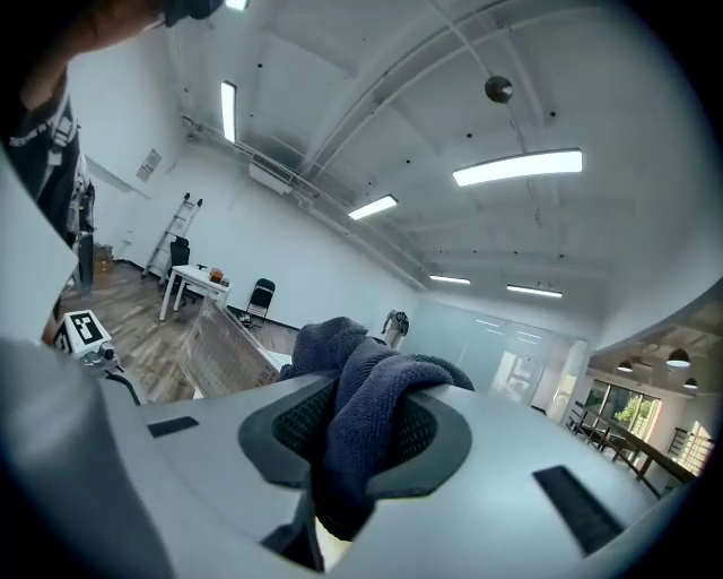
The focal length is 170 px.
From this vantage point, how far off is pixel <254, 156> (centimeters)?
250 cm.

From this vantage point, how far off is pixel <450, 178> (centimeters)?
236 cm.

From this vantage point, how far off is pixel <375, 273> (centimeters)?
519 cm.

